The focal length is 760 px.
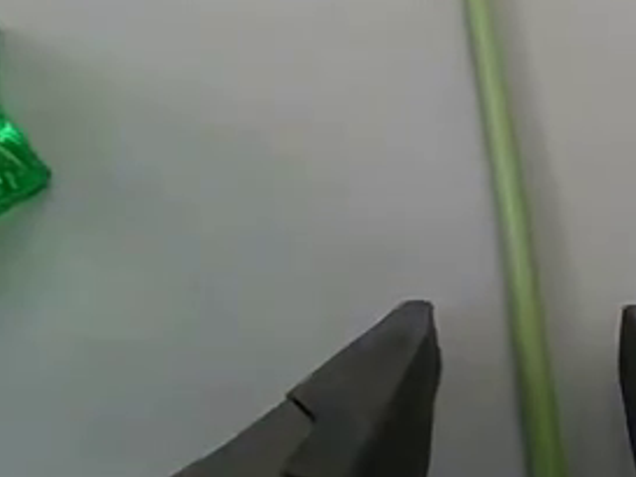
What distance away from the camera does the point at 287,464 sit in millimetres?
64

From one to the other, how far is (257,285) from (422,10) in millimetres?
59

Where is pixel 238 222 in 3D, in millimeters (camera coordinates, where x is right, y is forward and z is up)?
(-12, 121, 3)

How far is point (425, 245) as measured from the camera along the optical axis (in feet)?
0.39

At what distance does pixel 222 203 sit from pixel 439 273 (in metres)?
0.04

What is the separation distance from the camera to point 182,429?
0.357 feet

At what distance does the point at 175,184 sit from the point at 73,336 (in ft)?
0.09

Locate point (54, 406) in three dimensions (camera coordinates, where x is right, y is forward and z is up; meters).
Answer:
(-0.035, 0.111, -0.023)

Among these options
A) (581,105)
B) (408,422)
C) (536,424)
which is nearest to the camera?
(408,422)

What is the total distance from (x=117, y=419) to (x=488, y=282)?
5.6cm

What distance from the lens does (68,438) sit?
10.9 cm

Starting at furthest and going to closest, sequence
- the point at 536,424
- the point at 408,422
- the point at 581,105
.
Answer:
the point at 581,105 → the point at 536,424 → the point at 408,422

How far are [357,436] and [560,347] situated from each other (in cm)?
5.5

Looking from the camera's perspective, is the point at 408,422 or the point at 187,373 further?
the point at 187,373

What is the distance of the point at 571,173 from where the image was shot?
12.2cm

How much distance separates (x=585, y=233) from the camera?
0.387ft

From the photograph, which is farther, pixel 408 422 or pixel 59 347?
pixel 59 347

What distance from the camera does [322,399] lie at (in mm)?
76

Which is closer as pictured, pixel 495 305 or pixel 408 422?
pixel 408 422

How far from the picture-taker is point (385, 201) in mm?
121

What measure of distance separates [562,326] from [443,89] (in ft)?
0.15

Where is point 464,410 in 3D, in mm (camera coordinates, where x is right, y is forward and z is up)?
(21, 108, -25)

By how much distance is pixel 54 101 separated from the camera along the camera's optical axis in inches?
5.12
